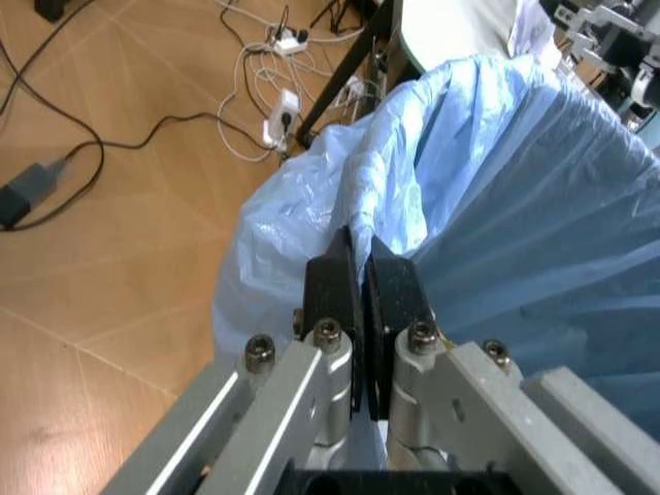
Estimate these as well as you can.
### When you look at this photo, can you tell me which of the two, the point at (621, 165) or the point at (93, 188), is positioned farther away from the camera that took it?
A) the point at (621, 165) B) the point at (93, 188)
B)

### How much farther off is the point at (206, 47) than the point at (150, 296)?
A) 49.0 centimeters B) 212.7 centimeters C) 130.4 centimeters D) 79.9 centimeters
A)

### How far is the point at (163, 152) from me, looking through this camera?
A) 57.3 centimeters B) 102.4 centimeters C) 183.1 centimeters
B)

### camera to the point at (190, 68) distance pls
A) 66.1 centimeters B) 123.0 centimeters
B)

### Kindly provide the distance between the point at (190, 68) and the point at (93, 188).
A) 160.6 centimeters B) 93.2 centimeters C) 276.8 centimeters D) 54.1 centimeters
D)

### distance from camera to the point at (57, 474)?
A) 106.4 centimeters B) 61.5 centimeters
B)

### Kindly provide the distance between the point at (621, 165) and the point at (150, 296).
A) 49.1 centimeters B) 165.9 centimeters C) 90.2 centimeters D) 26.7 centimeters
C)

